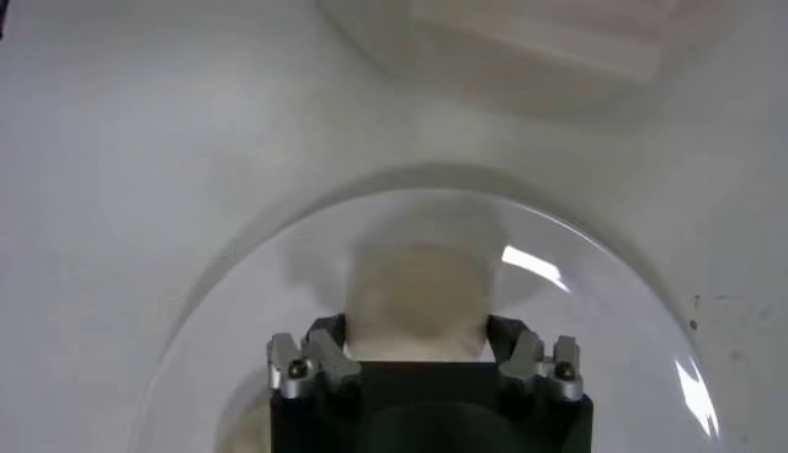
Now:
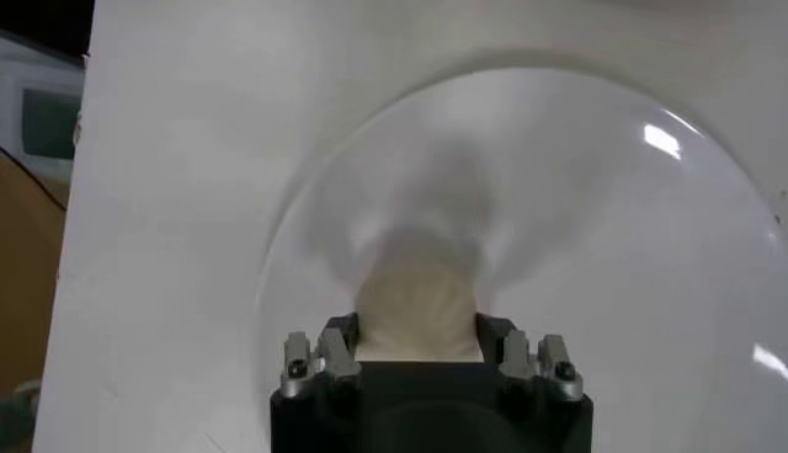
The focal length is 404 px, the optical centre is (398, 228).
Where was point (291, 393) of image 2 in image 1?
on the gripper
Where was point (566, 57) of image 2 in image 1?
[472, 167]
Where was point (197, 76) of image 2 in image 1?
[90, 196]
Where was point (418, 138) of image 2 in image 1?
[316, 259]
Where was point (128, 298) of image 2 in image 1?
out of view
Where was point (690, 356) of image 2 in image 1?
out of view
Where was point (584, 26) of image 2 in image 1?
[487, 137]
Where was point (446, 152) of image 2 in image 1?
[347, 271]
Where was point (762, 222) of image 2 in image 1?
[679, 331]
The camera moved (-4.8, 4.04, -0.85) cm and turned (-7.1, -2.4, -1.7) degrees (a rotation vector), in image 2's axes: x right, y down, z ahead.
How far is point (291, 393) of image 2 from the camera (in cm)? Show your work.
Same point in image 1: it moves with the camera, so can't triangulate
Estimated depth ~ 14.1 cm
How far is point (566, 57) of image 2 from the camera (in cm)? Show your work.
Same point in image 1: (472, 167)
Lens distortion: small
Without the rotation = (472, 167) rotated by (7.1, 2.4, 1.7) degrees = (495, 116)
Disparity in x = 495 - 566 = -71 px
Pixels from centre = 495 - 398 = 97 px
Depth = (focal length * move right - pixels from centre * move ahead) / disparity = (404 * (-4.8) - 97 * (-0.85)) / (-71) = (-1939.2 - (-82.45)) / (-71) = -1856.75 / (-71) = 26.2 cm
